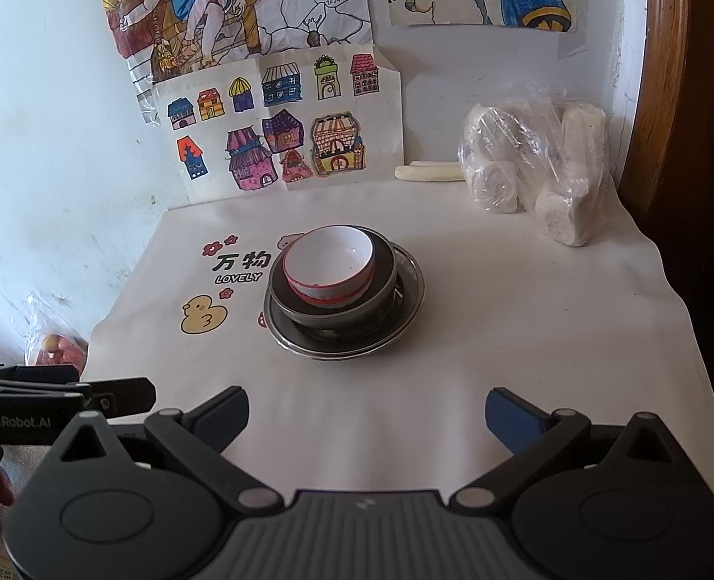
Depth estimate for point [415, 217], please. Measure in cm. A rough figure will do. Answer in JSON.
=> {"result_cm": 50}
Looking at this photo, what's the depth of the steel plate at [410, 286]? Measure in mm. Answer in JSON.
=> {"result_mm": 372}
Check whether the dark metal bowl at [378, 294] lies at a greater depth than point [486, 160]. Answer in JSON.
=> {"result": false}
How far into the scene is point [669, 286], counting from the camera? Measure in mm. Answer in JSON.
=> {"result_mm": 333}
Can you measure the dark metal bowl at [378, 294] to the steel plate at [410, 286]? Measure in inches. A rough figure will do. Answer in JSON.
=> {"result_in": 2}
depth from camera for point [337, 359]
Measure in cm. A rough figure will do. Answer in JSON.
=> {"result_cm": 33}
